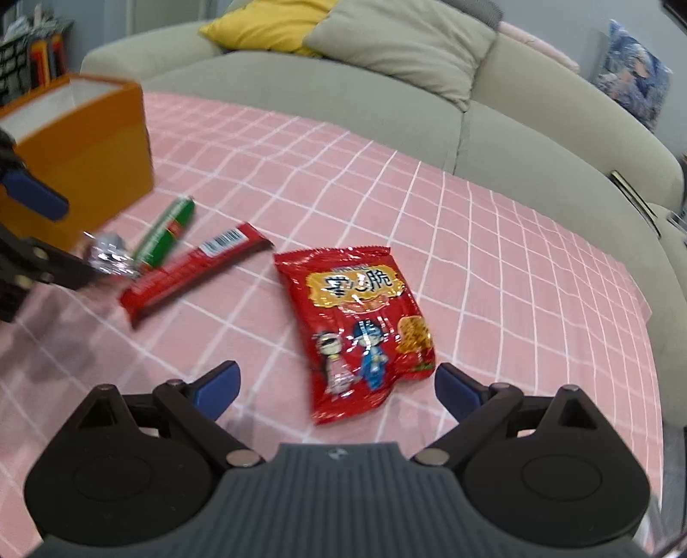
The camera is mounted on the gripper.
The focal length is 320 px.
Q: Using depth, how far is the red chip bag at pixel (364, 326) from the sofa at pixel (386, 128) (inches)?
A: 15.9 in
Q: Using depth, how far is the surface at (364, 316) from the surface at (484, 108) (inches)?
A: 32.7 in
Q: Using depth, how far is the surface at (572, 371) from the surface at (560, 95) (inches)?
A: 38.8 in
Q: Using depth, how far is the surface at (177, 127) from the surface at (262, 305) (inches)?
A: 12.6 in
Q: The red chip bag at pixel (364, 326) or the sofa at pixel (386, 128), farther from camera?
A: the sofa
